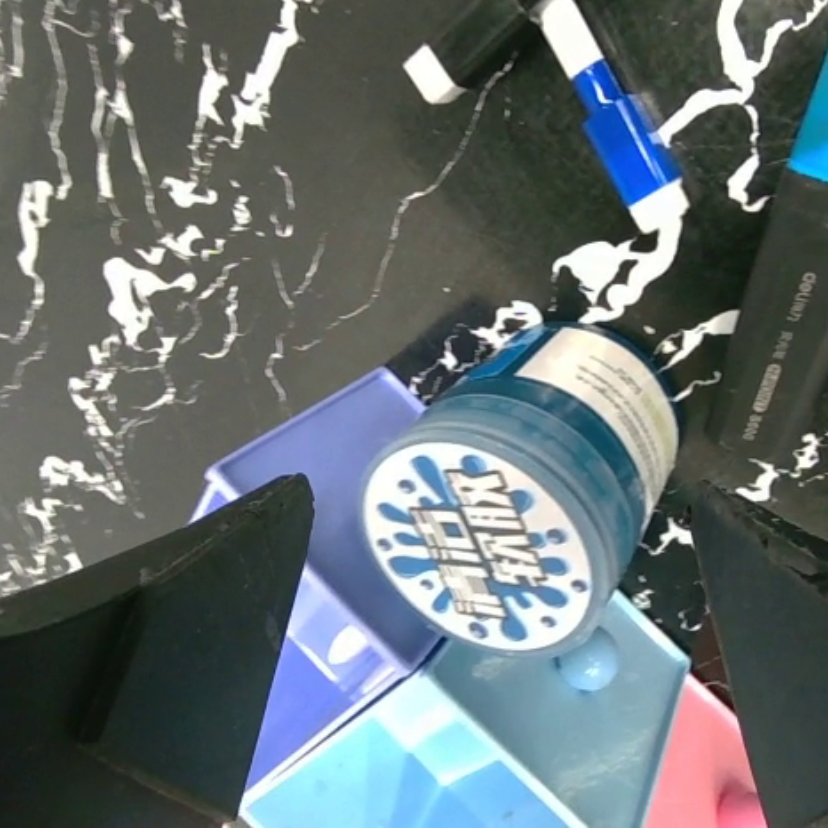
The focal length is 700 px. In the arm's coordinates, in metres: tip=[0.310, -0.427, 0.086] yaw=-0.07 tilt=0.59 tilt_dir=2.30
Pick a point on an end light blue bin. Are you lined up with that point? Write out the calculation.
End light blue bin: at (485, 740)
Spot straight below the gripper: (501, 497)
Offset right in the image ≈ 0.000 m
Offset up in the image ≈ -0.069 m
Image right, in the arm's axes = (cos(yaw), sin(yaw)) = (cos(-0.07), sin(-0.07)) = (0.998, -0.070)
Image up, in the arm's axes = (-sin(yaw), cos(yaw)) = (0.070, 0.998)
Move = offset right * image right + offset up * image up = 0.000 * (0.998, -0.070) + (-0.069) * (0.070, 0.998) = (-0.005, -0.069) m
Goal = tip + move = (0.310, -0.427) + (-0.005, -0.069) = (0.305, -0.496) m
Distance to move = sqrt((-0.005)^2 + (-0.069)^2) = 0.069 m
Lined up (within 0.02 m)? 0.069 >= 0.02, so no
